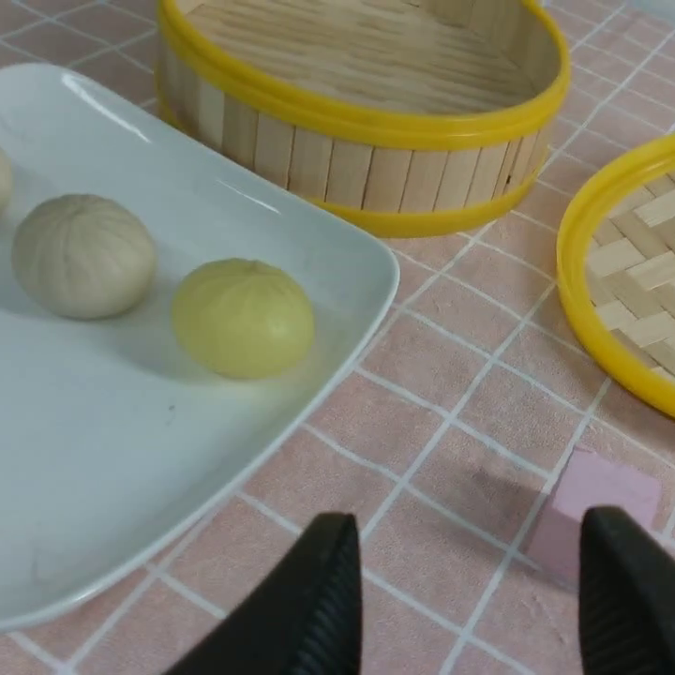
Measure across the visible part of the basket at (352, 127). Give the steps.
Real span ≈ 20.0 cm
Edges: (165, 118), (552, 118)
Span in the image = 552 - 165 = 387 px
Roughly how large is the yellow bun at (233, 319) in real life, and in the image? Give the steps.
Real span ≈ 5.3 cm
Edges: (172, 319), (314, 319)
Span in the image = 314 - 172 = 142 px
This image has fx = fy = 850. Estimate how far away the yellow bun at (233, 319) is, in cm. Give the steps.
Depth = focal length * real span / span in the image = 850 * 5.3 / 142 = 31.7 cm
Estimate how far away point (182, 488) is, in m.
0.297
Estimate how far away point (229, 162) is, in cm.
41.1
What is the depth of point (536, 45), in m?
0.506
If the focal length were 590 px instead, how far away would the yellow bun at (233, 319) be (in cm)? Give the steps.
Depth = focal length * real span / span in the image = 590 * 5.3 / 142 = 22.0 cm
